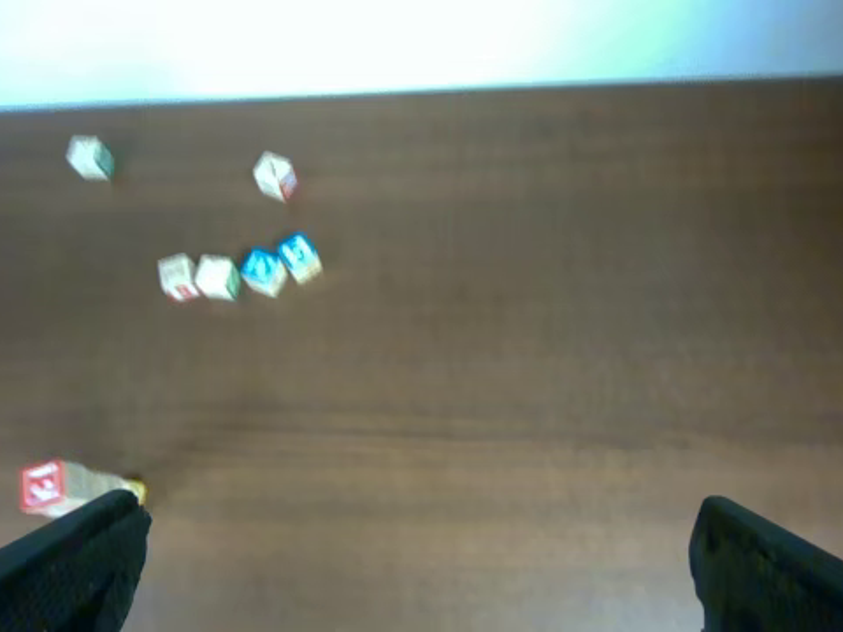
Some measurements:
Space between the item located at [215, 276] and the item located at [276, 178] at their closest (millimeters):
96
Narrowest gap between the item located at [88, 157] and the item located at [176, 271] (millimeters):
160
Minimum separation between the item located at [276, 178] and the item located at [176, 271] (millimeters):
109
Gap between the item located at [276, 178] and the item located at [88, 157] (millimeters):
179
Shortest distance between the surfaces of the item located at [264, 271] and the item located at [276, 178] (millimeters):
82
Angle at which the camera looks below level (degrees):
67
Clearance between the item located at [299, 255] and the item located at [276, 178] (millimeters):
68
